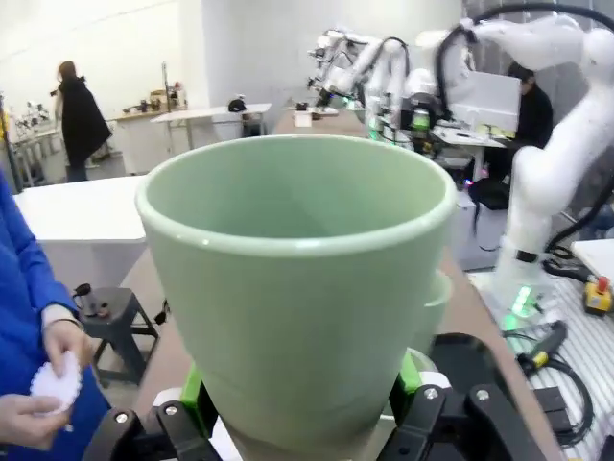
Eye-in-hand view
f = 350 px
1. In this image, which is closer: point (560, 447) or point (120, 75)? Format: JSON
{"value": "point (560, 447)"}
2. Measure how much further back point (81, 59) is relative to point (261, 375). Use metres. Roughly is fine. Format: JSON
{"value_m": 4.0}
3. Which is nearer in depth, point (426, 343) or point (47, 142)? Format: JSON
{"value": "point (426, 343)"}
